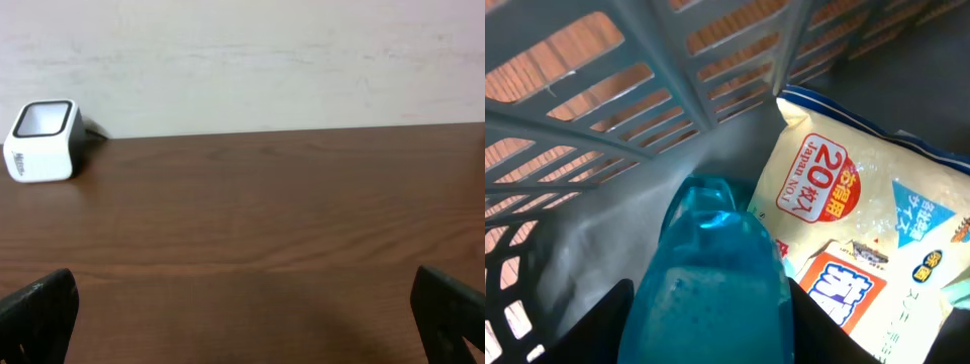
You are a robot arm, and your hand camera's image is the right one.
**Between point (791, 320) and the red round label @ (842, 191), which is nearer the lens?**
point (791, 320)

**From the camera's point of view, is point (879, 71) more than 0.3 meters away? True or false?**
False.

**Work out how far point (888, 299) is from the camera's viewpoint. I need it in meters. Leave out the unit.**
0.17

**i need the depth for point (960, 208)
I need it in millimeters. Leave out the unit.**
163

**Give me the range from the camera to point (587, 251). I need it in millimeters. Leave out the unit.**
196

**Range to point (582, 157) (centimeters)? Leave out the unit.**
11

